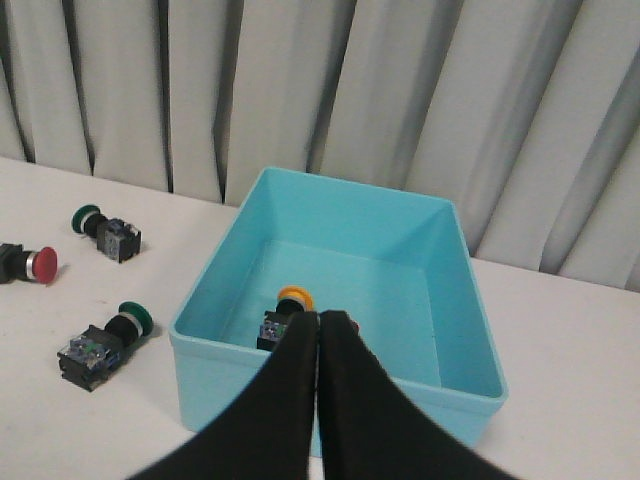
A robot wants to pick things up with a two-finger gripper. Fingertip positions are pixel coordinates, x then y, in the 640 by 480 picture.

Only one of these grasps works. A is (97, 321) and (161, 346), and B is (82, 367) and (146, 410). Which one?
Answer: A

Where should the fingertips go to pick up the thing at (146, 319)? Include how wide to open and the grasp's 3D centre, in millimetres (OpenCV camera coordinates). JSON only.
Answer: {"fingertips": [[78, 332], [140, 368]], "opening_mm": 73, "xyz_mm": [-184, 108, 439]}

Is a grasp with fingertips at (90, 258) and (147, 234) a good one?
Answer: Yes

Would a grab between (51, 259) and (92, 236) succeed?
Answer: No

